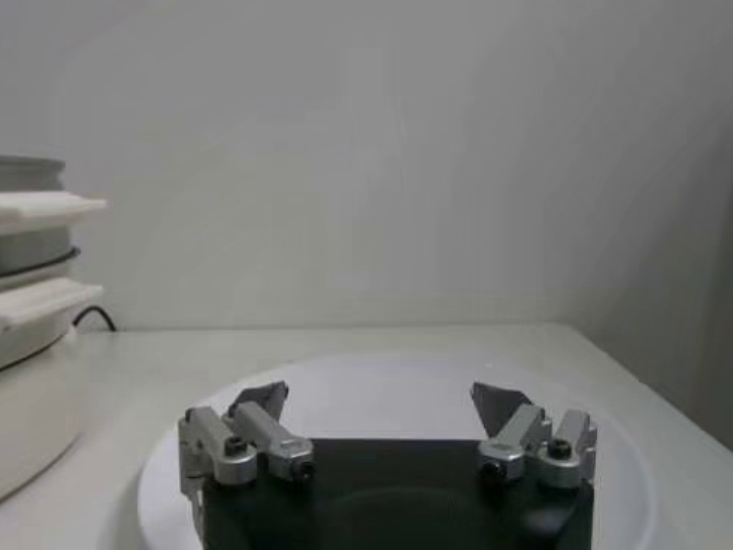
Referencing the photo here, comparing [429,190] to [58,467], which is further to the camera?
[429,190]

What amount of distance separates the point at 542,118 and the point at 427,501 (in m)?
0.57

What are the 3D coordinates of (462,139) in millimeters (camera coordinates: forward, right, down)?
(606, 118, -167)

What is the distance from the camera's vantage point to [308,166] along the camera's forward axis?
619 mm

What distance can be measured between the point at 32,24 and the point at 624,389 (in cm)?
80.0

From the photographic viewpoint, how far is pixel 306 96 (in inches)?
23.69

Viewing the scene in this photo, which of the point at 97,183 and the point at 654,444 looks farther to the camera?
the point at 97,183

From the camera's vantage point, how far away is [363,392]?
44.6cm

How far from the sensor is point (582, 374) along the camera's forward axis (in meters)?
0.49

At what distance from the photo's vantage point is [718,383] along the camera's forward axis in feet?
2.20

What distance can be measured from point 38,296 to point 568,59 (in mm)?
593

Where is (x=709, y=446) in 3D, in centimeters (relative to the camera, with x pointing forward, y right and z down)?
(36.1, 25.3, 12.6)

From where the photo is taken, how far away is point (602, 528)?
25.8 centimetres

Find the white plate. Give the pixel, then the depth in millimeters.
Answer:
(382, 389), 450 millimeters

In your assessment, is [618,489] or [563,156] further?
[563,156]

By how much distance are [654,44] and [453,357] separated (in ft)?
1.47

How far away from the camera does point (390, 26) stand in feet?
1.90

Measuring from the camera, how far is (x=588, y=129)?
601 millimetres
